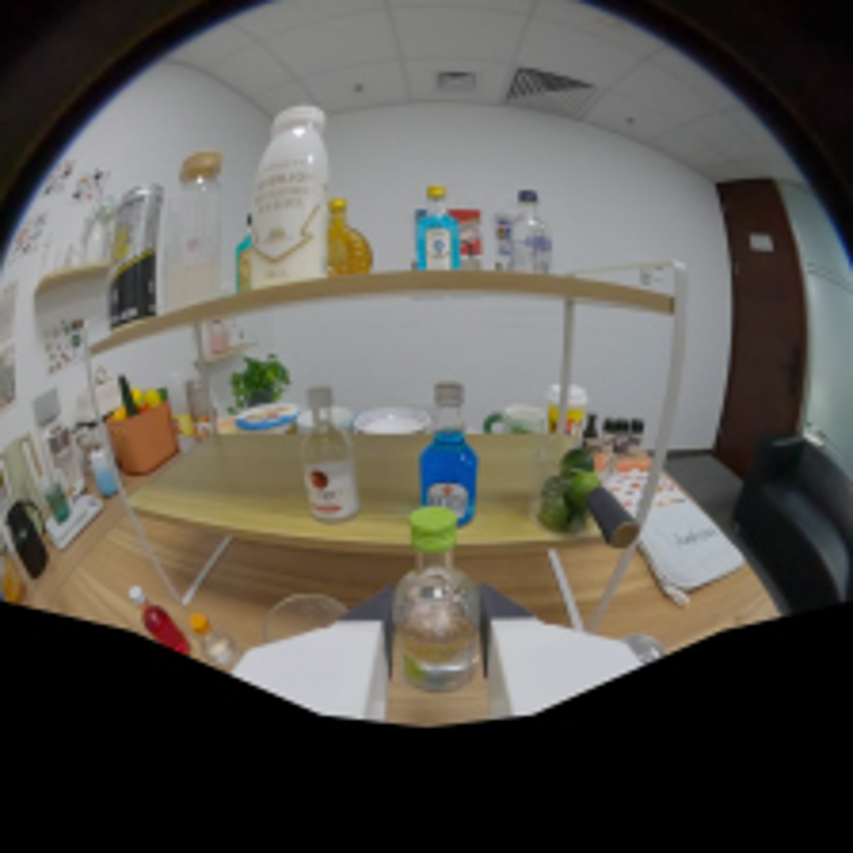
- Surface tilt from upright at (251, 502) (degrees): 90 deg
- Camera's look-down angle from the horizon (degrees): 21 deg
